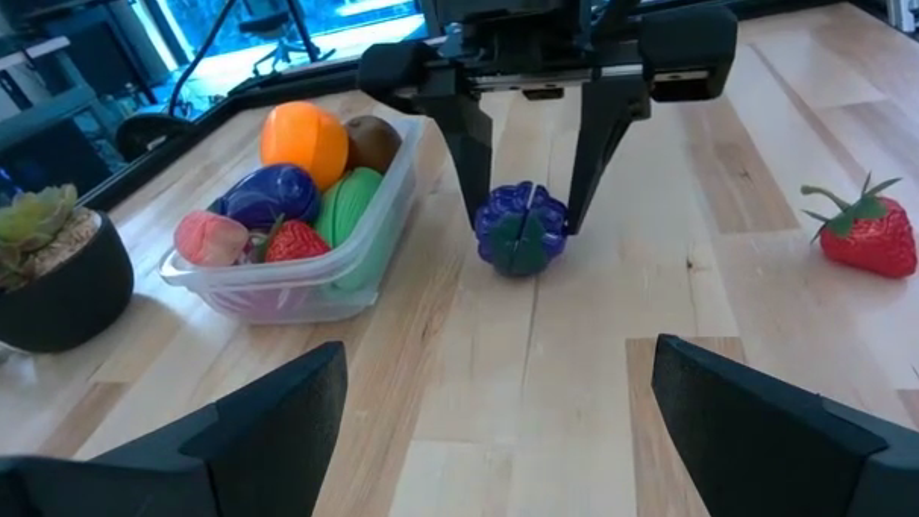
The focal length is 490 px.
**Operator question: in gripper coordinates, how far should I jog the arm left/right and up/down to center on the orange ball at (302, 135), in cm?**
Move the gripper 9.6 centimetres left and 3.5 centimetres up.

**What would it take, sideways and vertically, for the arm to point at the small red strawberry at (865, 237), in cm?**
It needs 16.5 centimetres right and 0.0 centimetres up.

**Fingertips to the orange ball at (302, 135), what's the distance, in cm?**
Estimated at 21.8 centimetres.

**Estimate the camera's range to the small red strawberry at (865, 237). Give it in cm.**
Close to 20.6 centimetres.

